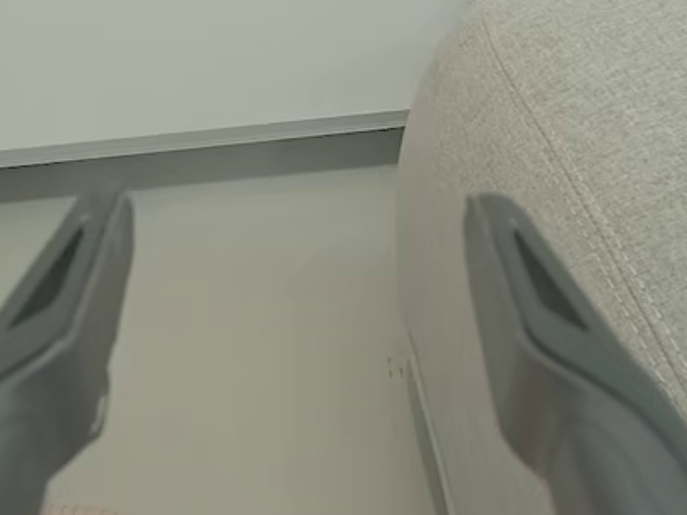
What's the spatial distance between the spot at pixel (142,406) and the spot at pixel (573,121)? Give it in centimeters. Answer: 45.5 centimetres
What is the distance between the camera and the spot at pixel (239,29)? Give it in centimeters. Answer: 76.0 centimetres
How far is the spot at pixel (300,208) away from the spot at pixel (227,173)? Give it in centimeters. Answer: 10.7 centimetres
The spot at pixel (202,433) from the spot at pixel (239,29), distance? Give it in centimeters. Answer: 36.1 centimetres
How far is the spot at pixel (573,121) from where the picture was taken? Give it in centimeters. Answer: 35.6 centimetres
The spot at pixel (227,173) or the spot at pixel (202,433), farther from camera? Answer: the spot at pixel (227,173)
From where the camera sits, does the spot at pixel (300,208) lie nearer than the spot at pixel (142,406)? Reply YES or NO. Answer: NO
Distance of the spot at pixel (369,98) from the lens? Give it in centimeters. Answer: 81.9 centimetres
